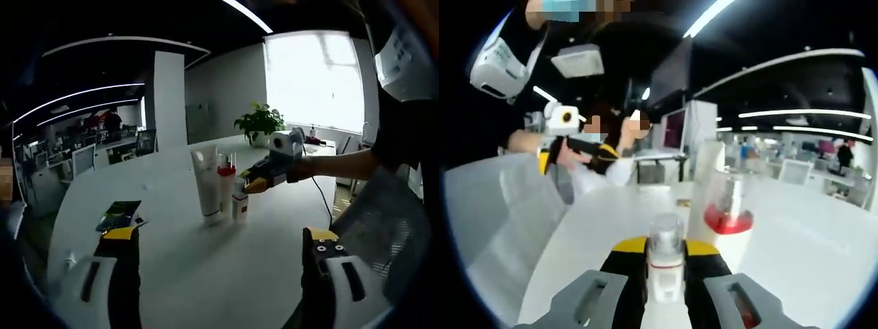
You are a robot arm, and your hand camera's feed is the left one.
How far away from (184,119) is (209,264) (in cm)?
315.0

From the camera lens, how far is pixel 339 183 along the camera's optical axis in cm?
184.5

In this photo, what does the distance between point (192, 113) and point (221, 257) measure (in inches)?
149.23

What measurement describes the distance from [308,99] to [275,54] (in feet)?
3.514

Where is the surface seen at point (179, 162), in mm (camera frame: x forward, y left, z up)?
(793, 241, 10)

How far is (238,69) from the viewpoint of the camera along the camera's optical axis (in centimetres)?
256.7

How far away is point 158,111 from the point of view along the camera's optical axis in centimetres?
254.9

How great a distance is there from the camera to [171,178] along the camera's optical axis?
59.4 centimetres

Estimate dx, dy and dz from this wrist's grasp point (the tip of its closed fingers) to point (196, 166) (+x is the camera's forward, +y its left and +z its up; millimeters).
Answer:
(148, 46, 46)

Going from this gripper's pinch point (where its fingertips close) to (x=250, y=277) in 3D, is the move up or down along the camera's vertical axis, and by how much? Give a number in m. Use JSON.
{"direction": "down", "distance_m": 0.139}

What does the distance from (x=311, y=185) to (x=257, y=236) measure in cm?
32.5

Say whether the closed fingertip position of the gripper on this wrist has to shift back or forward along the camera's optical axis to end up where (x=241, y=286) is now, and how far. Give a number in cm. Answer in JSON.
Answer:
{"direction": "forward", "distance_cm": 4.4}

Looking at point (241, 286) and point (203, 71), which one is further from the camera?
point (203, 71)

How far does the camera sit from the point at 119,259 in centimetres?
5.4

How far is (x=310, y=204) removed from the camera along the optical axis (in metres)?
0.362

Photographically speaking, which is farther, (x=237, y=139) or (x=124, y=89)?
(x=124, y=89)

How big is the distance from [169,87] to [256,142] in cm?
248.1

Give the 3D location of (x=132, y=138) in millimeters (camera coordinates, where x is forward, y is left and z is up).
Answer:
(2573, 1866, 550)

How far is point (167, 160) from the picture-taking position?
84.9 centimetres

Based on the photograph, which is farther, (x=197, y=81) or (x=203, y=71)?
(x=197, y=81)

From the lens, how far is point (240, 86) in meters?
2.660

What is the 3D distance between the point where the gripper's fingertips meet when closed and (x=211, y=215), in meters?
0.202

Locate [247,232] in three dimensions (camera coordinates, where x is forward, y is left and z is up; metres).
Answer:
(0.295, -0.056, -0.151)

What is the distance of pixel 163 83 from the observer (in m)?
2.460

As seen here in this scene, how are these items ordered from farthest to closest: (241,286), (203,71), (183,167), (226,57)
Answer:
(203,71)
(226,57)
(183,167)
(241,286)

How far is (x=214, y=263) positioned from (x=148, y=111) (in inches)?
128.84

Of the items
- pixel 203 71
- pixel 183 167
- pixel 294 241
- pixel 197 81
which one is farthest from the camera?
pixel 197 81
